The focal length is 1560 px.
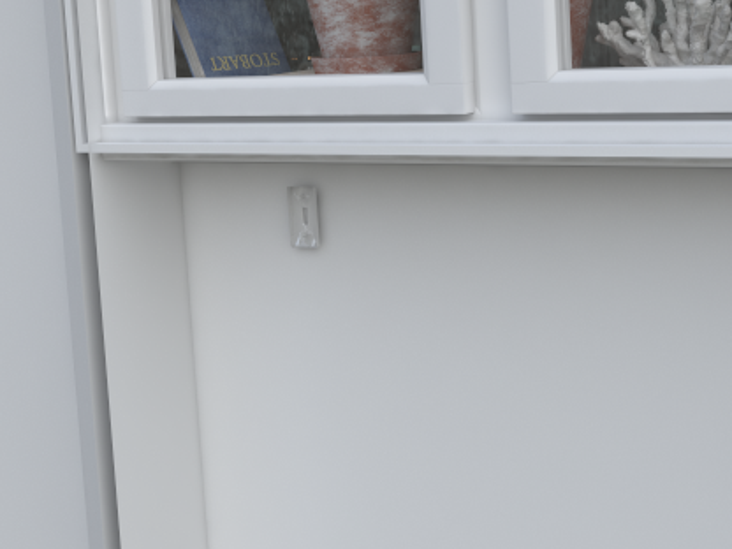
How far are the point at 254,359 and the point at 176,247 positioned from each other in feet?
0.58

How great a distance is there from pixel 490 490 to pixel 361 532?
0.20 meters

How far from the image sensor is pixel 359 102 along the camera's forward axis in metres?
1.70

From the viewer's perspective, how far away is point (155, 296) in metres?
2.00

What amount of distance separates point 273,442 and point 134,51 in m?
0.54

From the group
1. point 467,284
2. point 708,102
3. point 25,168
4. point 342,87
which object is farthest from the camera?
point 25,168

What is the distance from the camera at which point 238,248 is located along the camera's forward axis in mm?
2001

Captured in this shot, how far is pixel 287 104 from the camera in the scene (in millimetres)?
1754

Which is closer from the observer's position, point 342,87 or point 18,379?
point 342,87

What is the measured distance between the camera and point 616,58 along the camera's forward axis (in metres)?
1.57

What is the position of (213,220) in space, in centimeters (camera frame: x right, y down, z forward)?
(-20, -7, 201)

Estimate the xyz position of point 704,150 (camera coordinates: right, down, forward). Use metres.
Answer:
(0.32, -0.12, 1.48)

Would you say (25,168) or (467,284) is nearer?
(467,284)

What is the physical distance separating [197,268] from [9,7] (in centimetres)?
46

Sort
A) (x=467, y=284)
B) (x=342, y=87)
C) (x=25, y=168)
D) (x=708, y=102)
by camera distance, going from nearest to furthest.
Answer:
(x=708, y=102)
(x=342, y=87)
(x=467, y=284)
(x=25, y=168)

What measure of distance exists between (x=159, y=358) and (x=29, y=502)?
42 cm

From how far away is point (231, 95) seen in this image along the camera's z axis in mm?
1792

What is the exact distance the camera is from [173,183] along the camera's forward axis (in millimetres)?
2014

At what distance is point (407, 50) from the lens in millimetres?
1688

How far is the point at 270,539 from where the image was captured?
2.06 meters

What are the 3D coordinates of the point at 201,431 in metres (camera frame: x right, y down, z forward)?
(-0.22, 0.21, 2.09)

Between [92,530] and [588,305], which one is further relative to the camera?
[92,530]

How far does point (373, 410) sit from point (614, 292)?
36 centimetres
